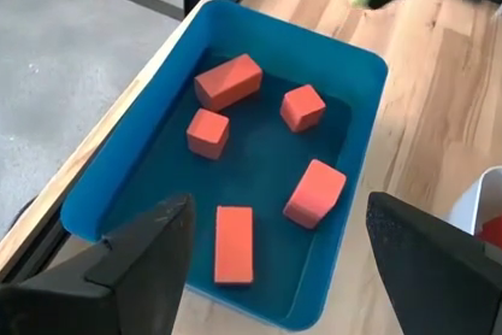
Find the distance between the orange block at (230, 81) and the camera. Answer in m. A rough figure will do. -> 0.37 metres.
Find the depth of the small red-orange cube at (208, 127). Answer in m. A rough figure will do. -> 0.34 metres.
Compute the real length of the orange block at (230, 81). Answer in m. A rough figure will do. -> 0.07 metres.
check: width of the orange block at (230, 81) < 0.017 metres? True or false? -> False.
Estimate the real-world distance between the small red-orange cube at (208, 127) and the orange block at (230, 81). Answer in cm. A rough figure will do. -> 6 centimetres.
